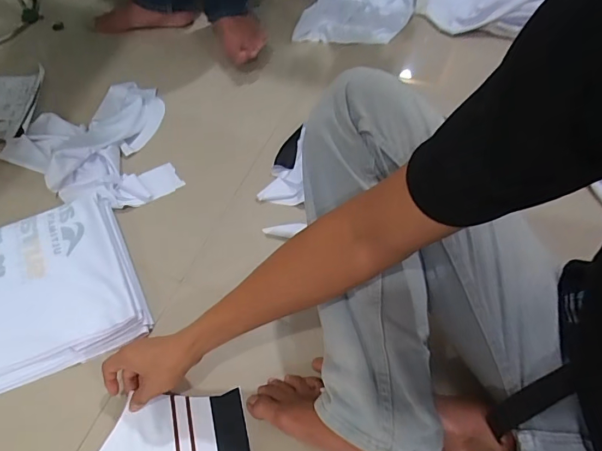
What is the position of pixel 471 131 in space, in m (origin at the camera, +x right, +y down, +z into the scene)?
(0.119, -0.065, 0.342)

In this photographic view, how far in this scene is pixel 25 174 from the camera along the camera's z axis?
0.80 meters

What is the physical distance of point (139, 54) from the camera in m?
1.11

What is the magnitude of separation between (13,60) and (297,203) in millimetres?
961

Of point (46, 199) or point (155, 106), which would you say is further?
point (155, 106)

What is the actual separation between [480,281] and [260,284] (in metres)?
0.23

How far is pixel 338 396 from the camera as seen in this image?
465mm

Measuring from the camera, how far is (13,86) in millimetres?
959

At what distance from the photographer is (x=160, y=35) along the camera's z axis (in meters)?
1.08

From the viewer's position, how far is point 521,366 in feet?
1.48

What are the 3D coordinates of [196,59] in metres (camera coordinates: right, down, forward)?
(-0.278, -0.428, 1.139)

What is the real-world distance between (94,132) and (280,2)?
0.70 metres

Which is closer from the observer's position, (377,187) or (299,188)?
(377,187)

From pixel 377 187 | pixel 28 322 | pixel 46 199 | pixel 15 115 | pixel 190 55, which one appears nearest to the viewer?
pixel 377 187

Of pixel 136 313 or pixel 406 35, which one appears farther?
pixel 406 35

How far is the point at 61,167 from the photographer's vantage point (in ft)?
2.42

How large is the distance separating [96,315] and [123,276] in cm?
7.0

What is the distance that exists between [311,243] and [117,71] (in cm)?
95.3

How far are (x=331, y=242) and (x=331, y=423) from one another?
0.20 m

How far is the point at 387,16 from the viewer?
1205 millimetres

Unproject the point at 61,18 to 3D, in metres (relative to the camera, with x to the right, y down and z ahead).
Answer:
(-0.646, -0.556, 1.128)

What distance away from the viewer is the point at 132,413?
51.4cm

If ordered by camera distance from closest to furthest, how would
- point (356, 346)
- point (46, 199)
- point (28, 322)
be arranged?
point (356, 346), point (28, 322), point (46, 199)
